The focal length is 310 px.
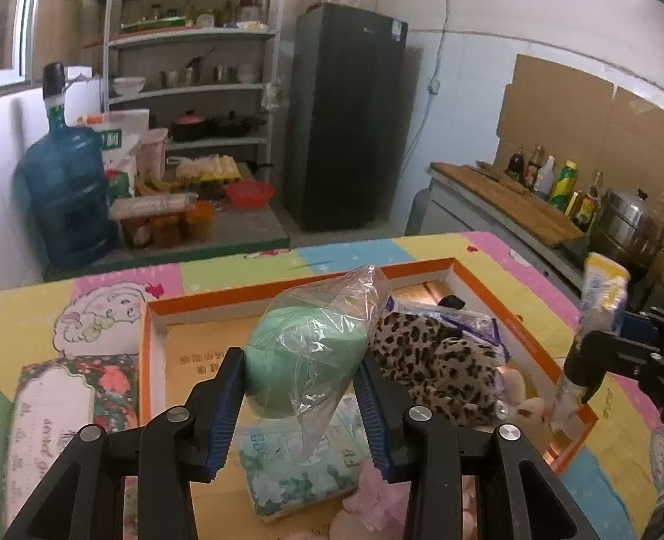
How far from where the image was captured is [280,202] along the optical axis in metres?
2.254

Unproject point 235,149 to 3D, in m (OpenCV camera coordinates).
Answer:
(-0.607, -0.777, 1.788)

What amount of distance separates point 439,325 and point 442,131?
1.835 m

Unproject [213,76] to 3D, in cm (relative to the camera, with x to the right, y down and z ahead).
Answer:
(-72.7, -126.4, 157.8)

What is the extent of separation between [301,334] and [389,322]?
10.3 centimetres

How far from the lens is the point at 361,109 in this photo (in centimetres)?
166.0

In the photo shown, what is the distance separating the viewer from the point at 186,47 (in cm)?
139.2

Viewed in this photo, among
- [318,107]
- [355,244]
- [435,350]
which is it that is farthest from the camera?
[318,107]

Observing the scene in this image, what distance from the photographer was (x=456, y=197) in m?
1.021

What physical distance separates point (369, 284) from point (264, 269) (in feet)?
0.663

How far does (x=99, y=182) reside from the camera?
2.127 feet

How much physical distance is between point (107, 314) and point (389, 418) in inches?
10.08

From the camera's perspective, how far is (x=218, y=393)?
3.14 inches

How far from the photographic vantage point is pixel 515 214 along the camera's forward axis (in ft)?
2.649

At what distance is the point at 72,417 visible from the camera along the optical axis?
9.1 cm

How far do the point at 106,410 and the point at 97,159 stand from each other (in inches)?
32.66

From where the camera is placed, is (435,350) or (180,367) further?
(180,367)

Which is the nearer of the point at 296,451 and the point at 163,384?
the point at 296,451

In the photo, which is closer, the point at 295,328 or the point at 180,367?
the point at 295,328

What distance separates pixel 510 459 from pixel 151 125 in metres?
2.039

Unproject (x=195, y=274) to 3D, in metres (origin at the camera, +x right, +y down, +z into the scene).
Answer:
(-0.136, 0.004, 0.284)

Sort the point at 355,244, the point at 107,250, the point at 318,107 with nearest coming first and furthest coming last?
1. the point at 355,244
2. the point at 107,250
3. the point at 318,107

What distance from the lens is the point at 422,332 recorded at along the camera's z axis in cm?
16.9
